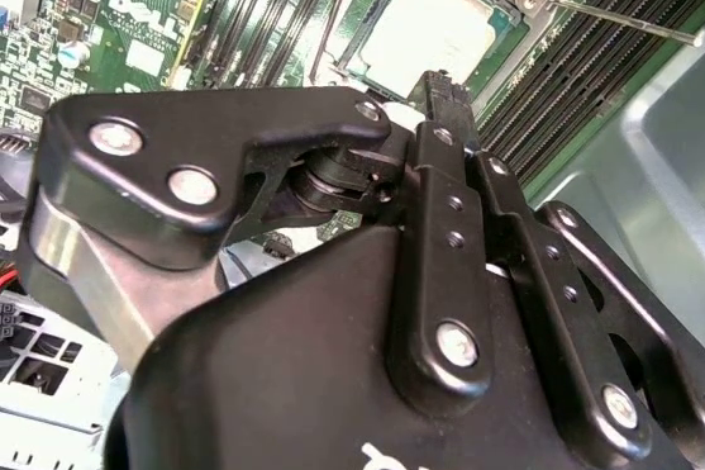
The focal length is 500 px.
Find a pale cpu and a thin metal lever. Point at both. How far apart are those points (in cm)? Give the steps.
Pale cpu: pixel (433, 25), depth ≈ 19.5 cm
Thin metal lever: pixel (623, 18), depth ≈ 15.3 cm
Difference in the image plane ≈ 5.7 cm
Depth difference = 19.5 − 15.3 = 4.2 cm
Total distance = √(difference in the image plane² + depth difference²) = √(5.7² + 4.2²) = 7.1 cm
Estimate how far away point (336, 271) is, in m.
0.08
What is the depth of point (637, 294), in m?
0.11
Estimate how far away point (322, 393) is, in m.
0.06
